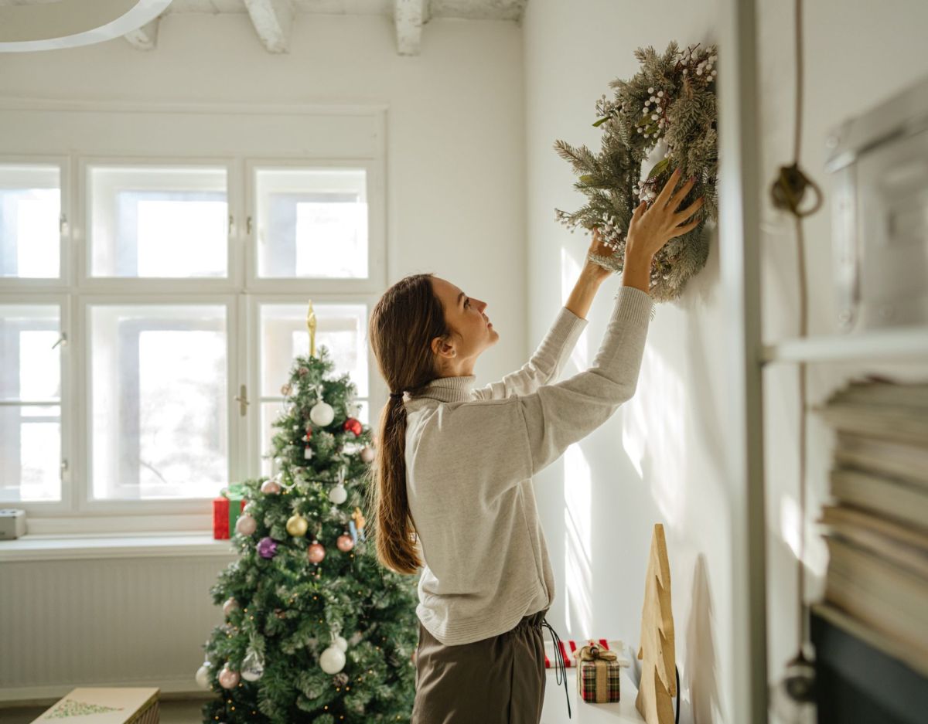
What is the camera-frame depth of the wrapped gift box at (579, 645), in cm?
160.4
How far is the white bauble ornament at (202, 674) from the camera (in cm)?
217.8
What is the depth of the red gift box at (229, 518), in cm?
279.7
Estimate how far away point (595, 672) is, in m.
1.394
